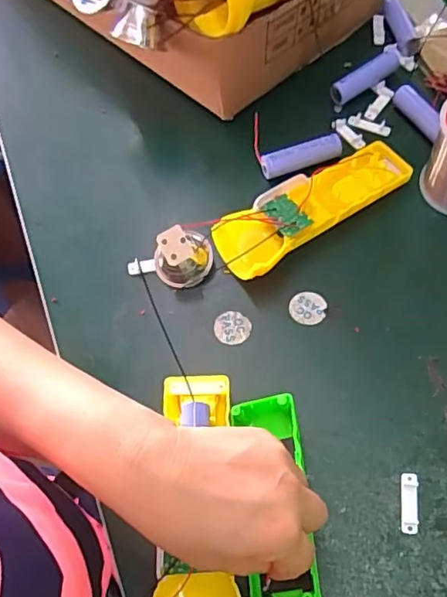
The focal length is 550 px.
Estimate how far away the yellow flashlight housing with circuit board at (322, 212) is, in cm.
41.7
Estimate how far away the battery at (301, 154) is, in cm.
44.8
